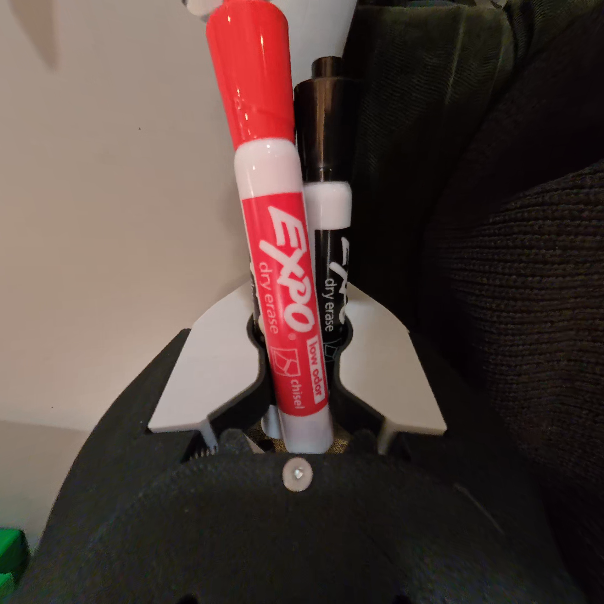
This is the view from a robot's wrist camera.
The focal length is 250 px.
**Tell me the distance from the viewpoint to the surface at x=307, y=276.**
7.1cm.

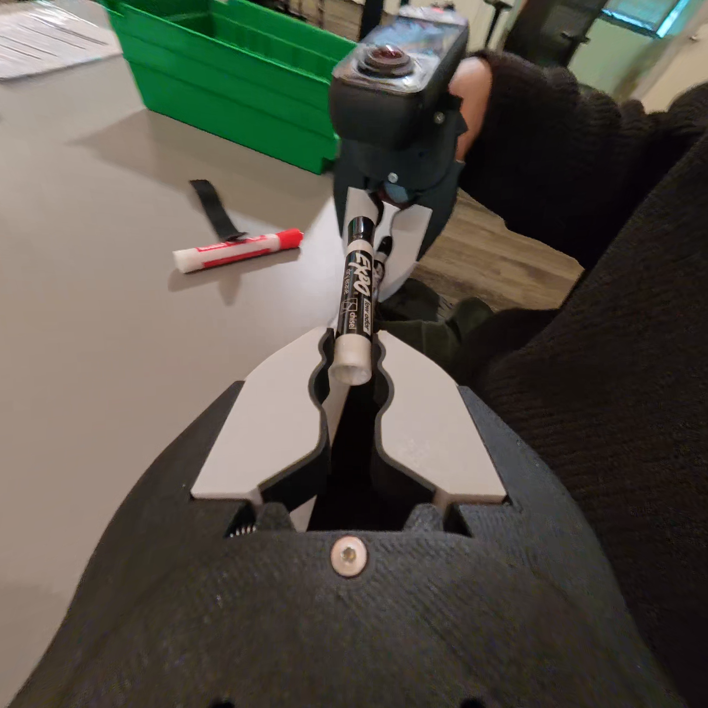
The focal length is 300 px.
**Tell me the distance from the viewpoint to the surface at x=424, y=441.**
7.5cm.

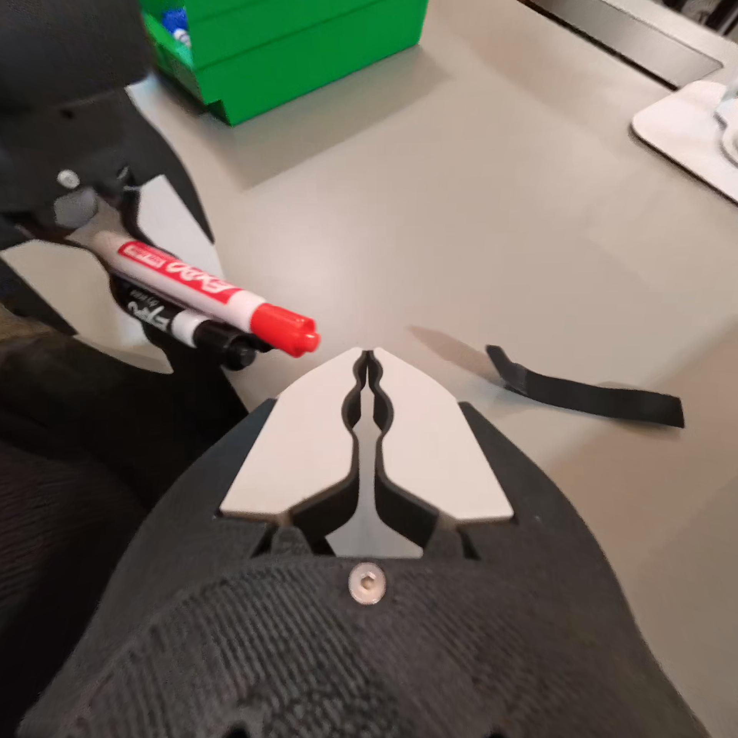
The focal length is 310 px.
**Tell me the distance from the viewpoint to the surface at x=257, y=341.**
14.1cm.

